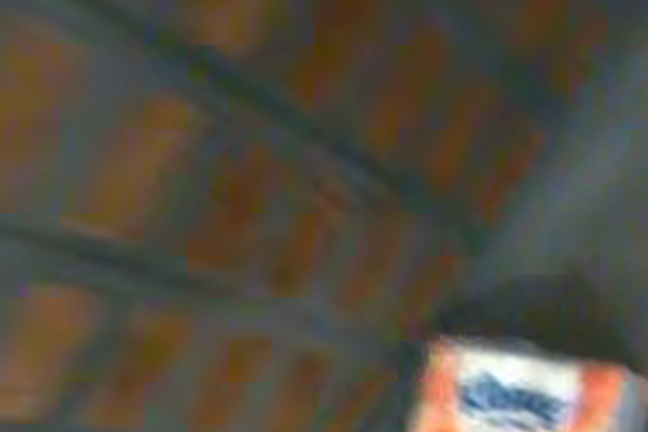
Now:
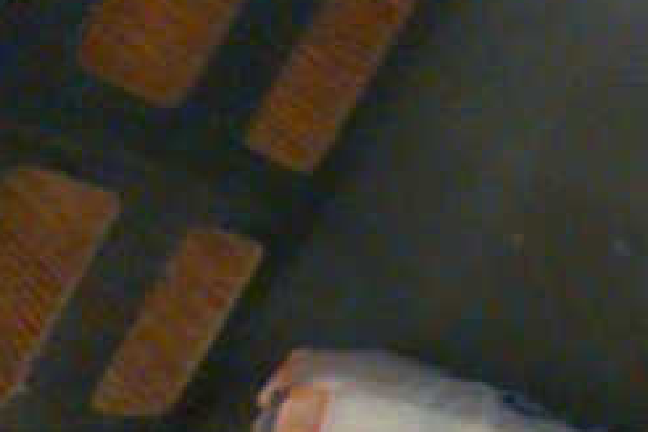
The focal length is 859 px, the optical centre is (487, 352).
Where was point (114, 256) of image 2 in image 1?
[413, 254]
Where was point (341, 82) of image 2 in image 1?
[510, 175]
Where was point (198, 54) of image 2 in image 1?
[457, 165]
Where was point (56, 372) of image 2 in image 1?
[382, 306]
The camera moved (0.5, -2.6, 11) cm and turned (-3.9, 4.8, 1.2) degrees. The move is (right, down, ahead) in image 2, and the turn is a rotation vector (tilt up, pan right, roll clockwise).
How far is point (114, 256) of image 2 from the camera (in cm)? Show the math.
Match in image 1: (413, 254)
Lens distortion: small
Without the rotation = (413, 254) rotated by (3.9, -4.8, -1.2) degrees = (336, 195)
Shift in x = 336 − 114 = 222 px
Pixels from centre = 336 − 487 = -151 px
Depth = (focal length × move right − pixels from centre × move ahead) / shift = (859 × 0.5 − (-151) × 11) / 222 = (429.5 − (-1661)) / 222 = 2090.5 / 222 = 9.4 cm
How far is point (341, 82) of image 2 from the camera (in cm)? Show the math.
Match in image 1: (510, 175)
Lens distortion: small
Without the rotation = (510, 175) rotated by (3.9, -4.8, -1.2) degrees = (433, 113)
Shift in x = 433 − 341 = 92 px
Pixels from centre = 433 − 487 = -54 px
Depth = (focal length × move right − pixels from centre × move ahead) / shift = (859 × 0.5 − (-54) × 11) / 92 = (429.5 − (-594)) / 92 = 1023.5 / 92 = 11.1 cm
